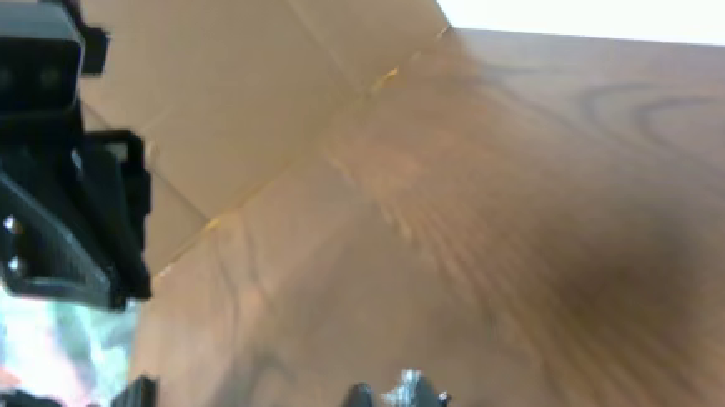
The distance from the camera to the spot at pixel (614, 356) is 35 centimetres.
When the spot at pixel (293, 371) and the spot at pixel (331, 97) are compared by camera distance, the farther is the spot at pixel (331, 97).
The camera is separated from the spot at pixel (193, 386) by 66 centimetres.
